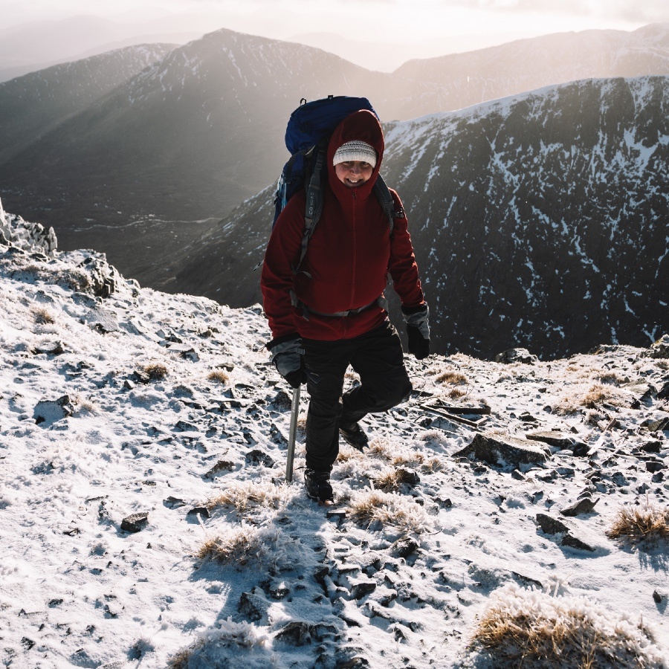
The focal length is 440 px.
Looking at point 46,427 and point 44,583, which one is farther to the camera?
point 46,427

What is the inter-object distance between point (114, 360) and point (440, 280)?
58.5 m

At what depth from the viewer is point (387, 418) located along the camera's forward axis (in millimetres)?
7430

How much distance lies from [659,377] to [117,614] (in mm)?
10927

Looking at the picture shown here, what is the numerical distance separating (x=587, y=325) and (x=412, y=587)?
199ft

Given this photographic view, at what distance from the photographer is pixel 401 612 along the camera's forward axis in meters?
3.21

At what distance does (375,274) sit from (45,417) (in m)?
4.66

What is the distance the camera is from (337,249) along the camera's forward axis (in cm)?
412

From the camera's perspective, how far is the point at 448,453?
623cm

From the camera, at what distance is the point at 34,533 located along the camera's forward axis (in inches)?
149

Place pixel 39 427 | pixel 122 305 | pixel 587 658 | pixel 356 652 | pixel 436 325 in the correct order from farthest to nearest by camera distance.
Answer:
pixel 436 325 > pixel 122 305 > pixel 39 427 > pixel 356 652 > pixel 587 658

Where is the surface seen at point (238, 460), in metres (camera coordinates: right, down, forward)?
(-1.20, 1.57, 5.53)

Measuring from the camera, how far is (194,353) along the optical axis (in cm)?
993

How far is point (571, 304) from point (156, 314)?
58.2 meters

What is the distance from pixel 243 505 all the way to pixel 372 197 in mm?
3296

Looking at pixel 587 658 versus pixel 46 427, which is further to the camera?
pixel 46 427

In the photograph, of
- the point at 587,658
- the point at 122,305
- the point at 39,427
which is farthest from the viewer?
the point at 122,305

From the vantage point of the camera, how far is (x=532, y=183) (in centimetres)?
7006

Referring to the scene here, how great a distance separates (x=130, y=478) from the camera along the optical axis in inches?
193

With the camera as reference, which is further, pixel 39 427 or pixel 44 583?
pixel 39 427

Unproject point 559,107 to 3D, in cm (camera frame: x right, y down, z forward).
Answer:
(3832, -3870, 7569)

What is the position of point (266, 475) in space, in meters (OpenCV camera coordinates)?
(-0.80, 1.65, 5.20)

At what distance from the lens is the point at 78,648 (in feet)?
9.10
